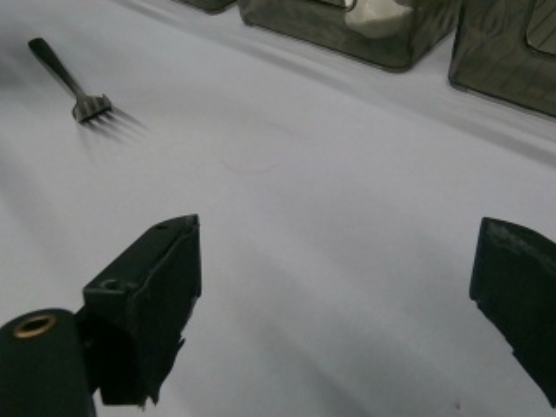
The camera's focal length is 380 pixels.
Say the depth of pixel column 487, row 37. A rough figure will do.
18 centimetres

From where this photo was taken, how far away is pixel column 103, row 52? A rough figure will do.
30 centimetres

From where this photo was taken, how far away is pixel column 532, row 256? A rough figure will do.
7 centimetres

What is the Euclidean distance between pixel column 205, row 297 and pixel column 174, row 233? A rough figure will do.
7 centimetres

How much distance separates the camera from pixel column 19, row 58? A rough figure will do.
32 centimetres

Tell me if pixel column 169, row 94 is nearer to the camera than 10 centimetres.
No

